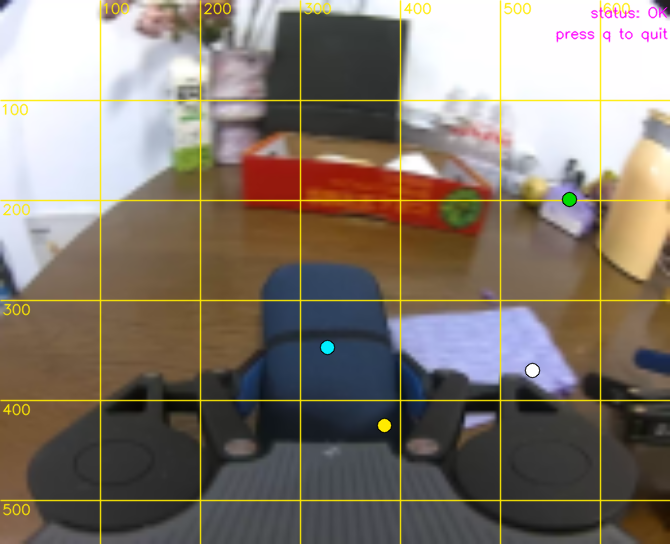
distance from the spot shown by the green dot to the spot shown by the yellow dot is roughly 599 mm
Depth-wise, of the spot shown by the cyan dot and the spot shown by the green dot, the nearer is the spot shown by the cyan dot.
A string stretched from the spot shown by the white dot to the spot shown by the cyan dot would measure 166 mm.
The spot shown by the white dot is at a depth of 189 mm.
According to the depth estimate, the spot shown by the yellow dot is 111 mm from the camera.
